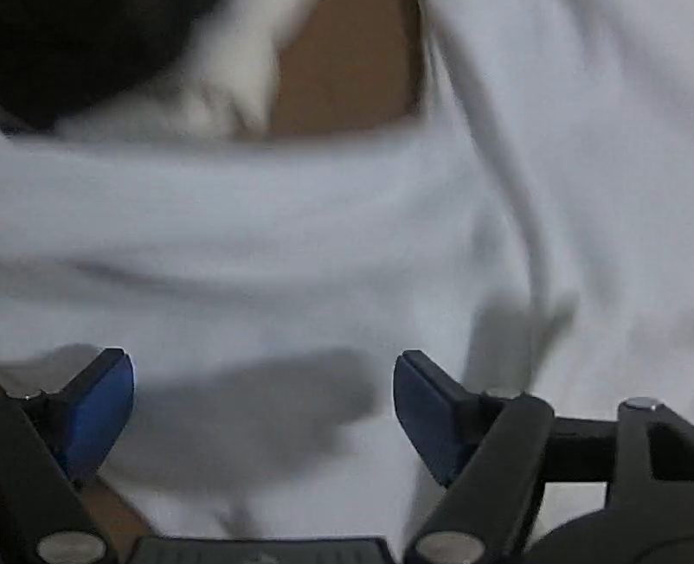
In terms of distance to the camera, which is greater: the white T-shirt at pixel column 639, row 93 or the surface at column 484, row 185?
The white T-shirt at pixel column 639, row 93
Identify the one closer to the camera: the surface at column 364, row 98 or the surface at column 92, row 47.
The surface at column 92, row 47
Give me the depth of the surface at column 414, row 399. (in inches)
5.3 inches
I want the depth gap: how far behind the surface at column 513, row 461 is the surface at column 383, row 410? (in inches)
3.0 inches
